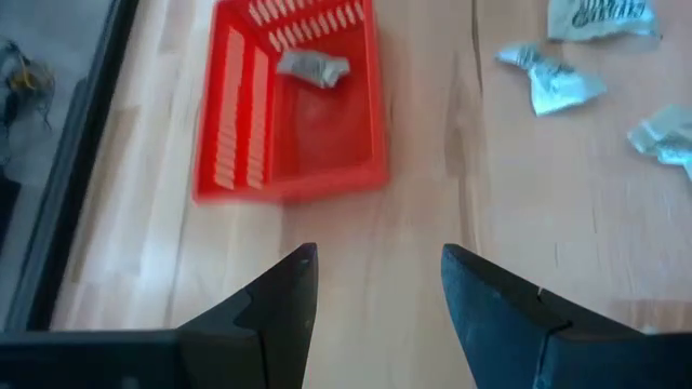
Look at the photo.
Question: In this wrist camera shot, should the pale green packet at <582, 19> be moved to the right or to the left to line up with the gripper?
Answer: Left

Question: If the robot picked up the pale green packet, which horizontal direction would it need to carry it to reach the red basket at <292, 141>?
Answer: Left

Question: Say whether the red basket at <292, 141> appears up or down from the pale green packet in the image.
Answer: Down

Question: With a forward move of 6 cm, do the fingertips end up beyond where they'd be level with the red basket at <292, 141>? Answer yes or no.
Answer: No

